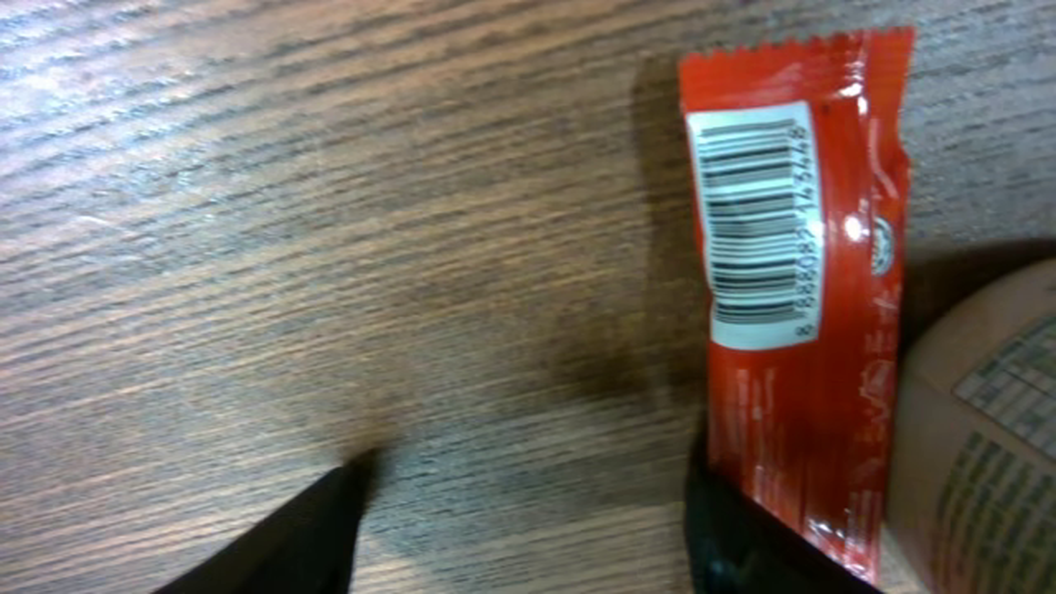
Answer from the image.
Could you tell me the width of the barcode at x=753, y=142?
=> Approx. 1.5 cm.
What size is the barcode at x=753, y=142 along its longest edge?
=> Approx. 3.3 cm.
